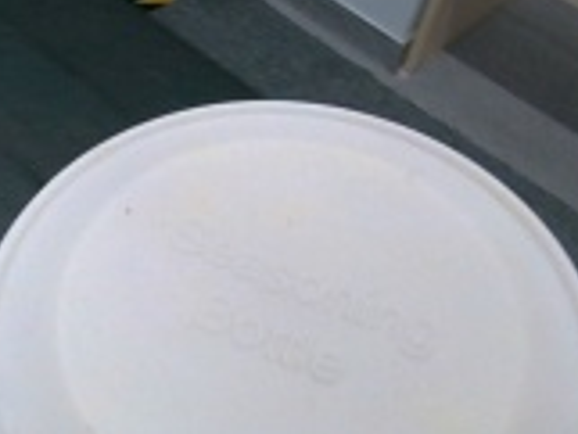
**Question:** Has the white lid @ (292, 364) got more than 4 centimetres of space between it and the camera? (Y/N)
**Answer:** Y.

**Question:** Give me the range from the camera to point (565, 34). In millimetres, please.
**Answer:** Approximately 2203 millimetres.

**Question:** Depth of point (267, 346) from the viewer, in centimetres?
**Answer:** Approximately 7.6 centimetres.

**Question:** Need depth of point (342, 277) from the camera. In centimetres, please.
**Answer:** Approximately 8.2 centimetres.

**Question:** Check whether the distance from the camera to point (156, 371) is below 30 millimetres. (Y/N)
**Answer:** N.

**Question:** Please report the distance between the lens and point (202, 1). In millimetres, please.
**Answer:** Approximately 2127 millimetres.

